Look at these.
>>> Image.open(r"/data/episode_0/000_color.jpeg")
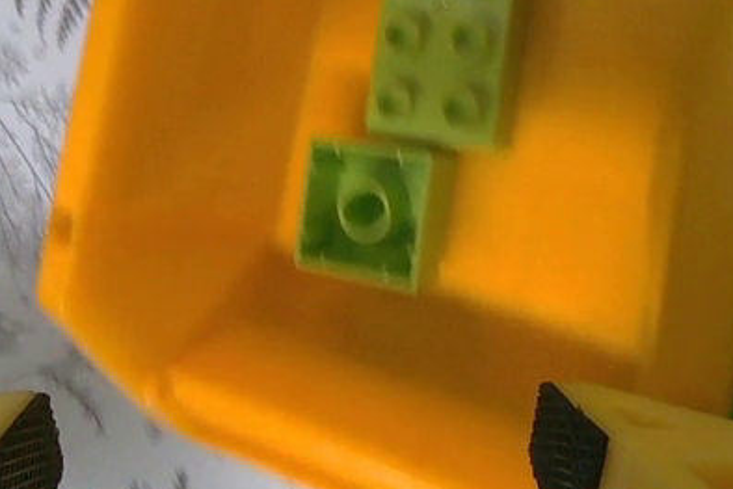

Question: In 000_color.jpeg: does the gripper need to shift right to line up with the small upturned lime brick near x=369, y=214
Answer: yes

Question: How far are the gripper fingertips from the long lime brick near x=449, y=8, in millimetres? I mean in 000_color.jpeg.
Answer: 108 mm

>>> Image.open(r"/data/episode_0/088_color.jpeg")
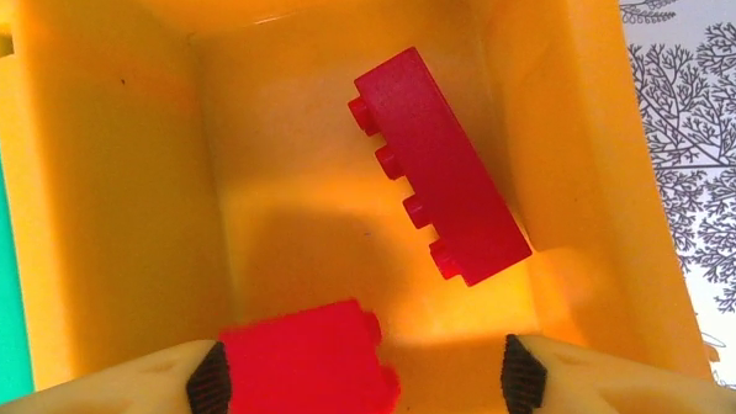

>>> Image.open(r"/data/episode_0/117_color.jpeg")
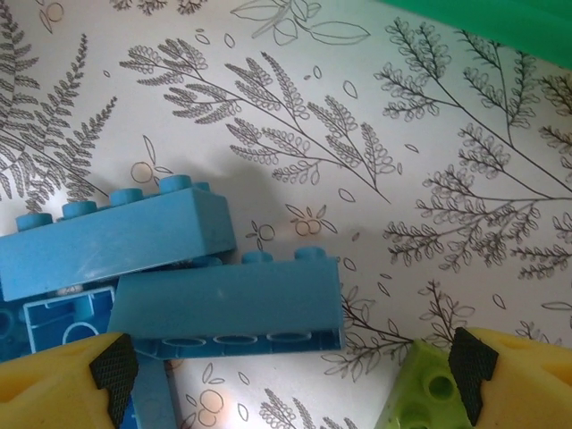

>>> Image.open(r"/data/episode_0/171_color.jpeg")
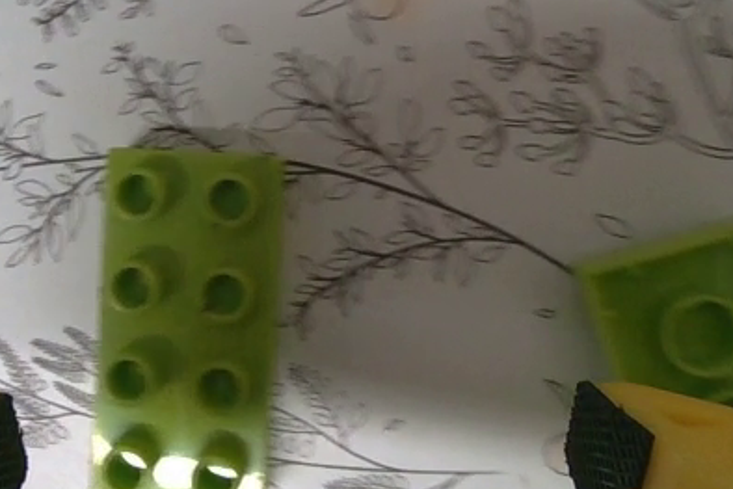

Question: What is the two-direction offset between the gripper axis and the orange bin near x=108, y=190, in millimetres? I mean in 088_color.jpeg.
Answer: 58 mm left and 23 mm up

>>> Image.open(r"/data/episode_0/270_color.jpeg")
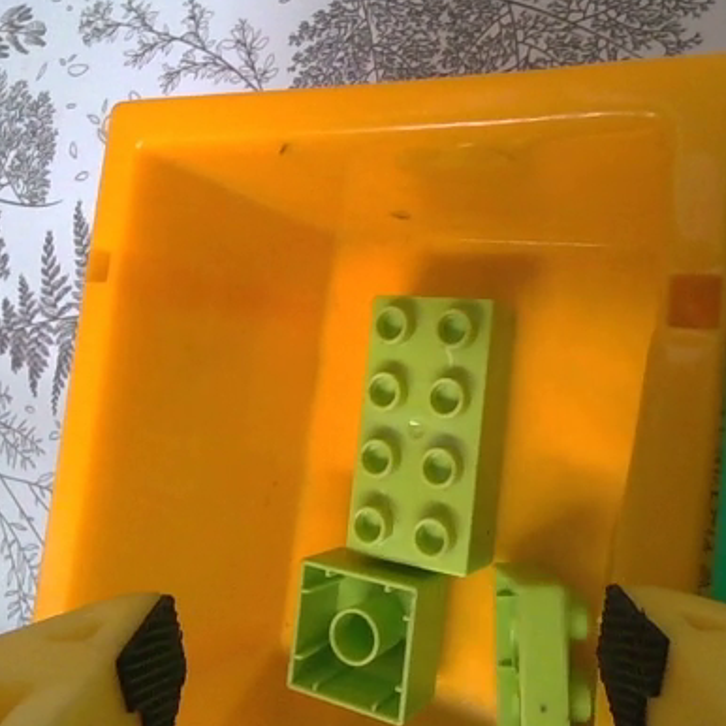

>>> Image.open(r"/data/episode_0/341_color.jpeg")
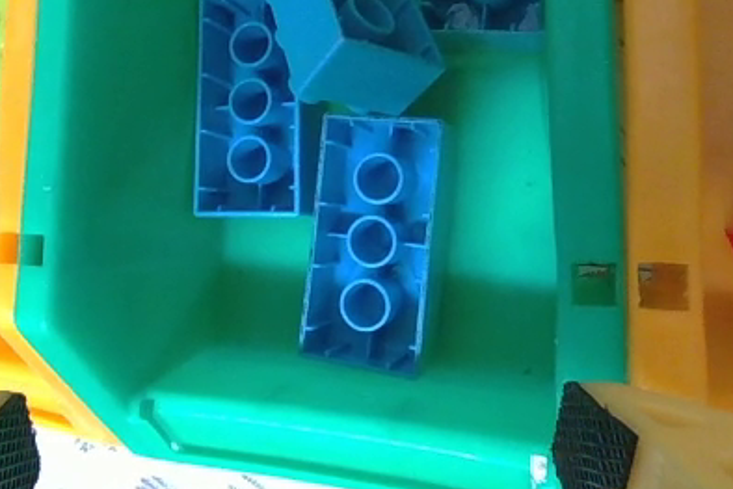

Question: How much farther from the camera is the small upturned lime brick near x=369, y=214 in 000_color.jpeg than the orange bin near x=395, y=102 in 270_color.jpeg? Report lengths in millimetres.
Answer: 55 mm

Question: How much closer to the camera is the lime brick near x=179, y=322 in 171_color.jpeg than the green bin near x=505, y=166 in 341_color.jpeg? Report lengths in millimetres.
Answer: 67 mm

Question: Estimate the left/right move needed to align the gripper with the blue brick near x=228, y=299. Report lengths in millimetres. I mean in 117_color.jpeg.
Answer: 17 mm left

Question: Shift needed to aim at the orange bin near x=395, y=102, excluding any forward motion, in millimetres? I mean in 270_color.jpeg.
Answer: 2 mm right and 57 mm up

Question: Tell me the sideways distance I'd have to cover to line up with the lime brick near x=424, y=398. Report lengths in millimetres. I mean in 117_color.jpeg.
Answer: 41 mm right

